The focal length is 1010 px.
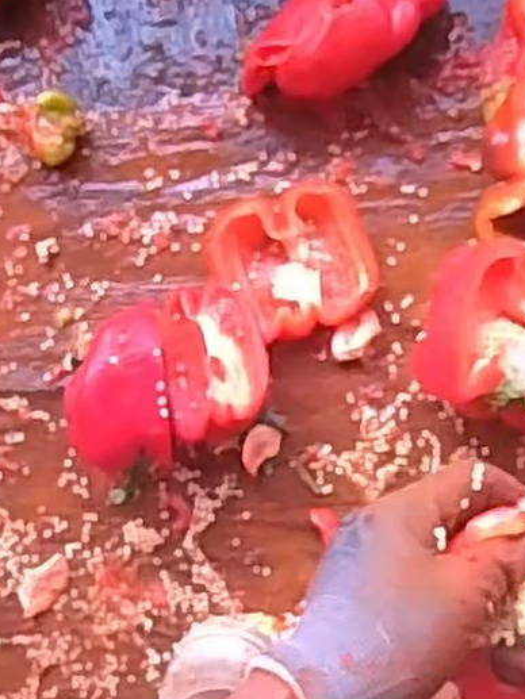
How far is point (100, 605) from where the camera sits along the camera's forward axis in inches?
22.72

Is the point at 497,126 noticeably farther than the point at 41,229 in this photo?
No

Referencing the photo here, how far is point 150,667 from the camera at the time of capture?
56.7cm

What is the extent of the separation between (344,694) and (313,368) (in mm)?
260

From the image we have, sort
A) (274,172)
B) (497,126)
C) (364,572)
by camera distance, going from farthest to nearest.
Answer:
(274,172), (497,126), (364,572)

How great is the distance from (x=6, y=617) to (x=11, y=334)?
16.9cm

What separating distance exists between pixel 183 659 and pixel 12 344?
0.219 m

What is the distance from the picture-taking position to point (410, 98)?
60.0cm

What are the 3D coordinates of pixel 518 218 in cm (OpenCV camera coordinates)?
(14.5, -7.3, 57.9)

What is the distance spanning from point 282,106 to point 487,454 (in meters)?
0.236

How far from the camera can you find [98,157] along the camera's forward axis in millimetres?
621

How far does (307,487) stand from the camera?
1.869ft

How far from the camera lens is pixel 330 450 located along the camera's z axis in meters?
0.570

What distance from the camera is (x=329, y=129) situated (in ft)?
1.979

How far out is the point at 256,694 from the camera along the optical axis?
353mm

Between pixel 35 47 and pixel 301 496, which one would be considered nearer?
pixel 301 496

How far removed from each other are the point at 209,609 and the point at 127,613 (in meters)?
0.049

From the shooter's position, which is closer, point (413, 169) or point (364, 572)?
point (364, 572)

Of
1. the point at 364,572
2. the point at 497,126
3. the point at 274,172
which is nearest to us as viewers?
the point at 364,572

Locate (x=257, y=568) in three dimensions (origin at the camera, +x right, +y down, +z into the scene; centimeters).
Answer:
(-0.3, 12.5, 56.5)

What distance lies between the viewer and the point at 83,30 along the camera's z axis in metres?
0.638

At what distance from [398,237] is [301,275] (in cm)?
6.1

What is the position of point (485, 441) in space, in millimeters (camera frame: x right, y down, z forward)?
(123, 51, 555)
